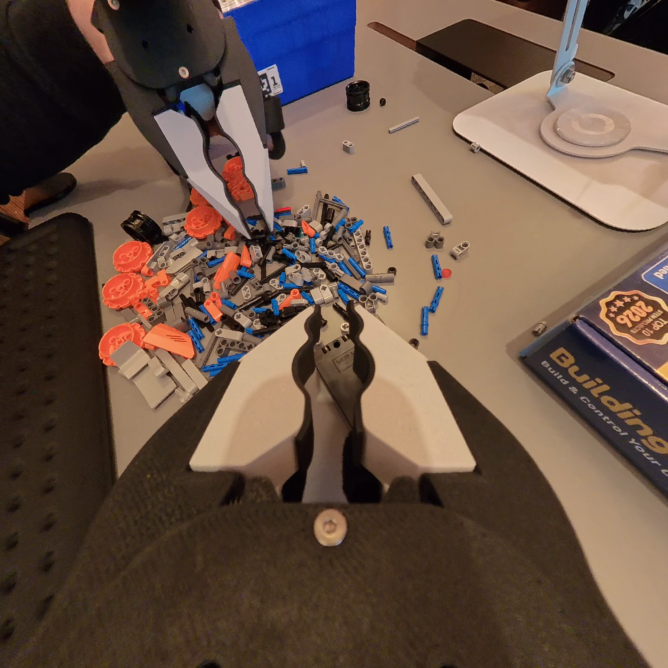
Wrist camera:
<question>distance from camera to the black perforated mat at [47, 361]?
[A] 4.9 in [B] 16.3 in [C] 9.0 in</question>
<answer>[C] 9.0 in</answer>
<question>Depth reading at pixel [513, 466]?
[A] 3.6 in [B] 2.5 in</question>
<answer>[B] 2.5 in</answer>
<question>the depth at the long grey beam at [432, 198]?
[A] 10.4 in [B] 109.2 in [C] 49.9 in [D] 22.8 in</question>
<answer>[A] 10.4 in</answer>
<question>I'd like to know which is nearer the camera: the dark grey block at [338, 361] or the printed box at [614, 361].
[A] the printed box [B] the dark grey block</question>
<answer>[A] the printed box</answer>
